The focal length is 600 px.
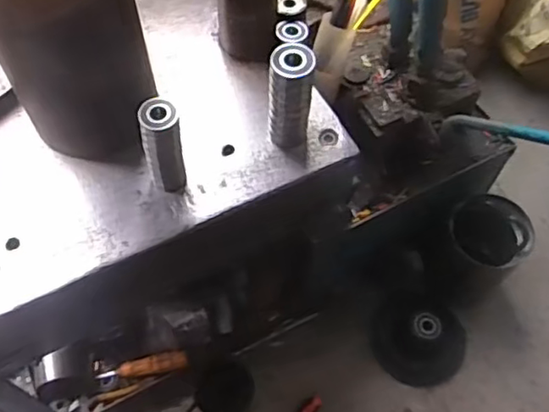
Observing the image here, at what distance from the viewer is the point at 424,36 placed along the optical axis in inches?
27.16

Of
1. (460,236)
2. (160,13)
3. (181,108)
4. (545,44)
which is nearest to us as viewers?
(181,108)

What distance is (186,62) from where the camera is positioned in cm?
66.6

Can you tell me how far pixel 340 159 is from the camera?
0.610 m

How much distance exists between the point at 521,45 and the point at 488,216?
41.7 centimetres

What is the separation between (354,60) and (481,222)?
1.044 feet

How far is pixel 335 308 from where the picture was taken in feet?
3.161

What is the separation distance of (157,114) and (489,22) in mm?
922

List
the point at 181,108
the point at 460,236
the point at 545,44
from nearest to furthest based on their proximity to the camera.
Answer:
the point at 181,108
the point at 460,236
the point at 545,44

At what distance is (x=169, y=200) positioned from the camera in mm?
577

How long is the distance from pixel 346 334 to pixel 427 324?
12.6cm

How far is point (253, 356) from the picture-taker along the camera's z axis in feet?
3.057

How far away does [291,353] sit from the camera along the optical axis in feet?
3.089

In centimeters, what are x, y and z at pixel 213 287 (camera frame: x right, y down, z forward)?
(-9.6, 12.8, 93.2)

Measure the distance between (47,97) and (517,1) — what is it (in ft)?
3.185

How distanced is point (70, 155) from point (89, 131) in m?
0.060

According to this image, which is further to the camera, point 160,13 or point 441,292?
point 441,292

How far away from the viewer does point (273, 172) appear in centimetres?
59.6

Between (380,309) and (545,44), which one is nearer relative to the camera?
(380,309)

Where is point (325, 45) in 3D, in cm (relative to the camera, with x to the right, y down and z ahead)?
(6.0, -19.0, 71.1)

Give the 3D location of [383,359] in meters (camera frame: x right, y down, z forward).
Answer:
(0.174, 0.246, 0.964)

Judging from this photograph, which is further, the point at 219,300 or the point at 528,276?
the point at 528,276

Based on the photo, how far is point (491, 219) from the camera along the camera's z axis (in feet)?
2.968
